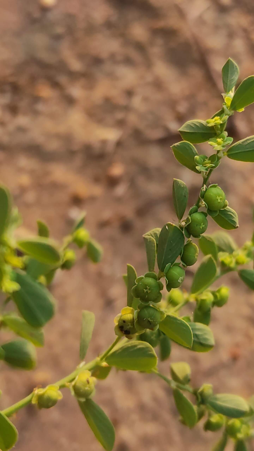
Query: How far off is the green leaf seen at (33, 300) from whoever took this picture?
Result: ~10.1 centimeters
Query: depth of the green fruit seen at (148, 290)
Result: ~8.2 centimeters
Query: Pixel (32, 289) is how far from the camera?
Result: ~10.1 centimeters
Query: camera to pixel (2, 243) distance pls
Result: ~9.9 centimeters
